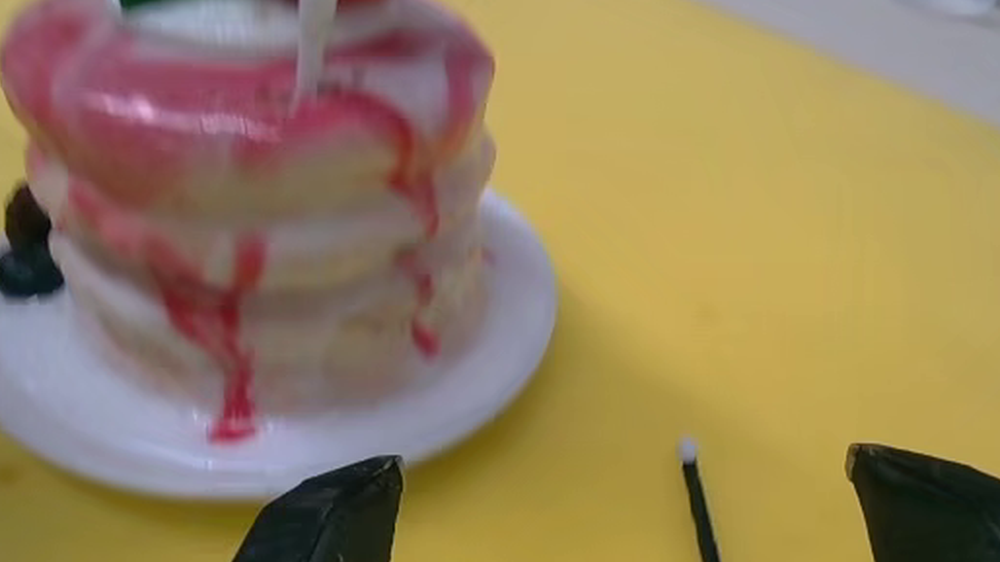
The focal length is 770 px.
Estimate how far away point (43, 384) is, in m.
0.14
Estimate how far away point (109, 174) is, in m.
0.12
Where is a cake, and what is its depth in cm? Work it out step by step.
Pixel: (269, 251)
Endpoints: (50, 216), (483, 190)
Size in pixels = √((483 − 50)² + (216 − 190)²) = 434 px
True size ≈ 7.6 cm
Depth = focal length × true size / size in pixels = 770 × 7.6 / 434 = 13.5 cm
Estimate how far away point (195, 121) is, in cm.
11.5
